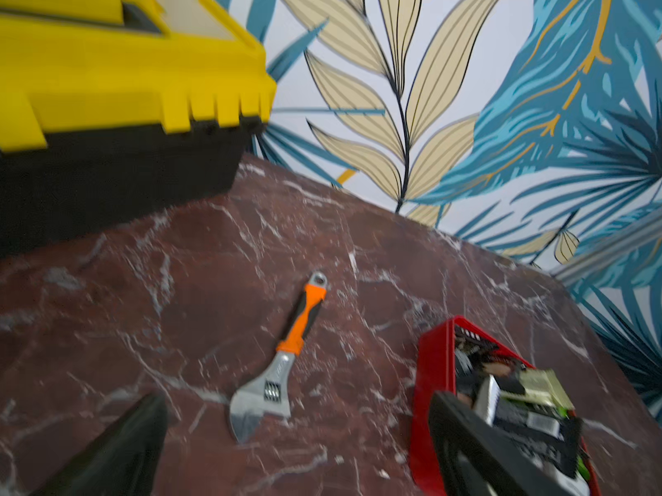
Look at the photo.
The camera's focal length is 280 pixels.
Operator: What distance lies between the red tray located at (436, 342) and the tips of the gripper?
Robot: ~322 millimetres.
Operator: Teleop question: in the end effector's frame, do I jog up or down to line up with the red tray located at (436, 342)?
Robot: Down.
